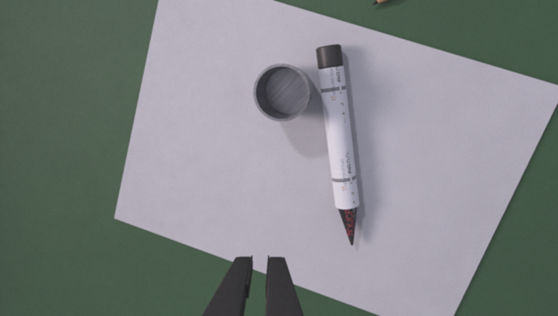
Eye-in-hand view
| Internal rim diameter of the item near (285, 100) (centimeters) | 3.3 centimeters |
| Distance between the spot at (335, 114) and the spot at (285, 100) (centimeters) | 3.8 centimeters |
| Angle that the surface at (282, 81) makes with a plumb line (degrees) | 90° |
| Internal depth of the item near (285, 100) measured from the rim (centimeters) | 3.4 centimeters |
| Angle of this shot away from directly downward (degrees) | 15° |
